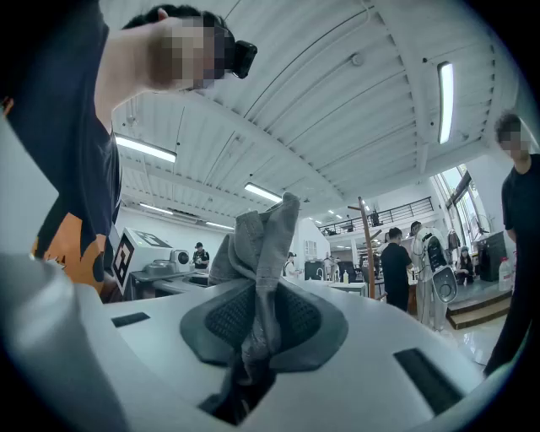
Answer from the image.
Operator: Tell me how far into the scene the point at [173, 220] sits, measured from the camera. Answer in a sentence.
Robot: Its depth is about 405 centimeters.
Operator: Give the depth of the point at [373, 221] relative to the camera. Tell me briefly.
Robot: About 598 centimeters from the camera.
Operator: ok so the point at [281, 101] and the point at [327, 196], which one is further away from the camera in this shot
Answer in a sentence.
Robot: The farther one is the point at [327, 196].
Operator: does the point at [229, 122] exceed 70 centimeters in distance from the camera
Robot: yes
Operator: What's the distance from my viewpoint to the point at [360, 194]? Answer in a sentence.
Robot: I'd say 278 centimeters.
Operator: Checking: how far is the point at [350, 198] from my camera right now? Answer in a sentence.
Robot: It's 299 centimeters away.
